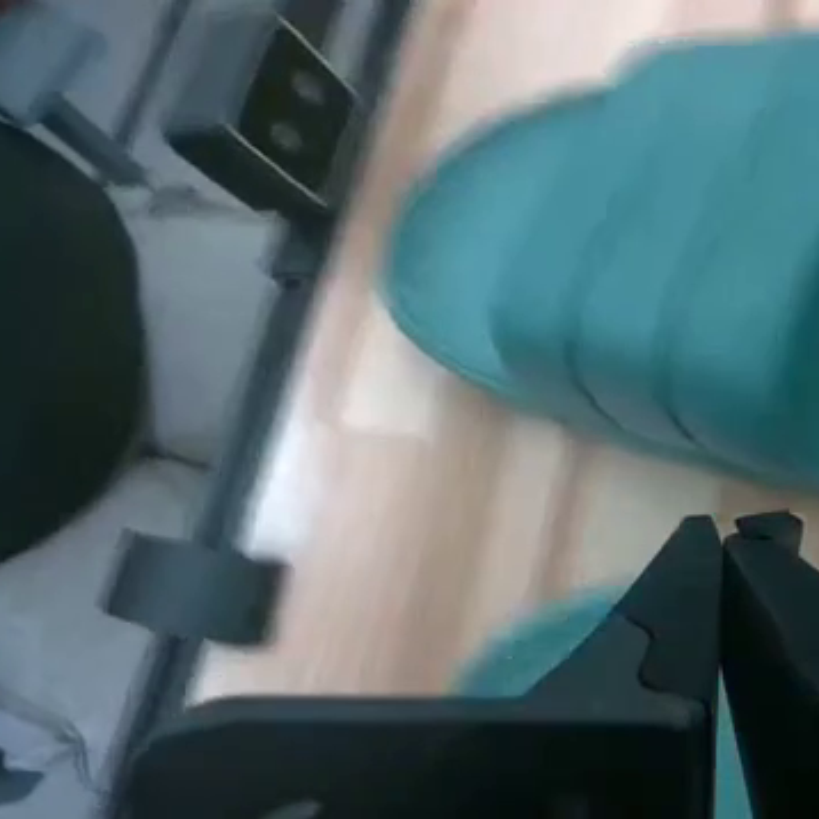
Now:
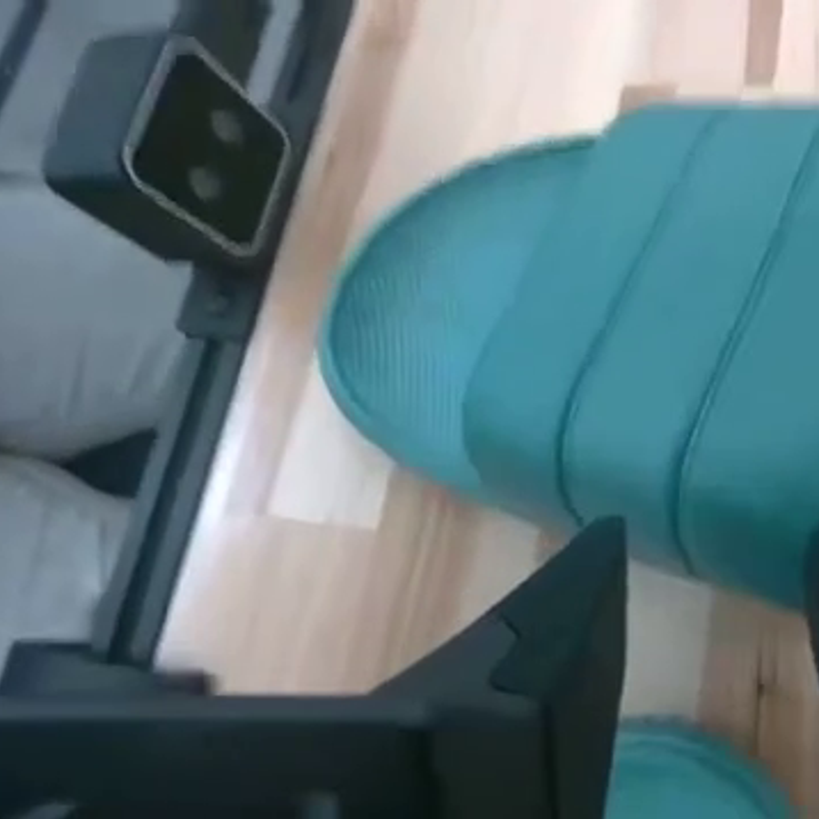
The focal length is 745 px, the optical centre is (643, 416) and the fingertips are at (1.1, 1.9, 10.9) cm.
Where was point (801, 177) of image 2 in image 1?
[765, 97]
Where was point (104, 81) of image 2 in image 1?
[217, 53]
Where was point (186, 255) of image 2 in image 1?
[272, 205]
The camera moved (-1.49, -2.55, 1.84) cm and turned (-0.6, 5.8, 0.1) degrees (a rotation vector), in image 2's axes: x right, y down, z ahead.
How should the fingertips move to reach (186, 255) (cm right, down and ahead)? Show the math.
Match in image 1: (272, 205)
Lens distortion: small
With the camera's turn undone = (272, 205) rotated by (0.6, -5.8, -0.1) degrees = (171, 185)
Parallax in y = 185 - 255 = -70 px
Pixels from centre = 185 - 416 = -231 px
Depth = (focal length × move down - pixels from centre × move ahead) / parallax = (745 × (-2.55) - (-231) × 1.84) / (-70) = (-1899.75 - (-425.04)) / (-70) = -1474.71 / (-70) = 21.1 cm
Right of the camera ≈ -13.1 cm
Down from the camera ≈ -4.6 cm
From the fingertips = (right, down, depth) - fingertips = (-13.1, -4.6, 21.1) - (1.1, 1.9, 10.9) = (-14.2, -6.5, 10.2) cm
Between the fingers? no
